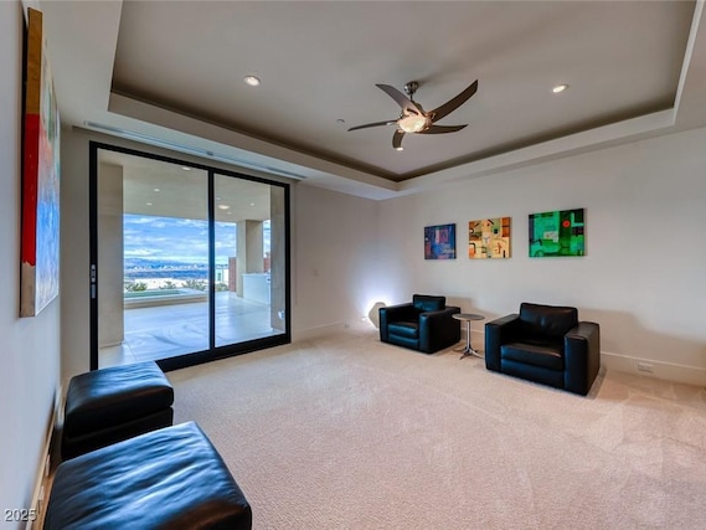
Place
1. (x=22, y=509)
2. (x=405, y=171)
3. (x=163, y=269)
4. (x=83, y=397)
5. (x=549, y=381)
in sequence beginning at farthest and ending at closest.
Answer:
1. (x=405, y=171)
2. (x=163, y=269)
3. (x=549, y=381)
4. (x=83, y=397)
5. (x=22, y=509)

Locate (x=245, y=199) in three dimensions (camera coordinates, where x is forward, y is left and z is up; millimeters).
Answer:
(5484, 1883, 1154)

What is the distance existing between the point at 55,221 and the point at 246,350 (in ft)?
9.44

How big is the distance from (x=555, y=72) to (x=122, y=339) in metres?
6.22

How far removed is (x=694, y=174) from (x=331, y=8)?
3.87 m

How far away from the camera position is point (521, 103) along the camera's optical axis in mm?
3021

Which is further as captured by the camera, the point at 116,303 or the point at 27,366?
the point at 116,303

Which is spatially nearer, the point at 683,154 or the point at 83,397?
the point at 83,397

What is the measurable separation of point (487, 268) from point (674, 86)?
2726 millimetres

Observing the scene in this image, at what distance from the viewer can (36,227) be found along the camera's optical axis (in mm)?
1430

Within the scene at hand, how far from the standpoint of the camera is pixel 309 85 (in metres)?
2.75

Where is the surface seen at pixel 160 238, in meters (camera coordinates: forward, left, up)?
(4.45, 2.70, 0.37)

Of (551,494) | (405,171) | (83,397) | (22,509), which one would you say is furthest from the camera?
(405,171)

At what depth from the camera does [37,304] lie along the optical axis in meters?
1.53

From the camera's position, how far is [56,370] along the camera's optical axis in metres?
2.83

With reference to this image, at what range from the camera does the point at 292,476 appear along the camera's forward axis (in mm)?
1945

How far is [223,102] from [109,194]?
2468 mm

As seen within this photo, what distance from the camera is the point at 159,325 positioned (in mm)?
5638

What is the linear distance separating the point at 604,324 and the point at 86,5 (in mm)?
5279

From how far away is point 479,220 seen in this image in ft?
15.5

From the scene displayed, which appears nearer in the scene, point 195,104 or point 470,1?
point 470,1

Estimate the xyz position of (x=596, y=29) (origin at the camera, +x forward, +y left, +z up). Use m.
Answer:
(2.04, -1.67, 1.61)

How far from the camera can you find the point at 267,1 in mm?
1878
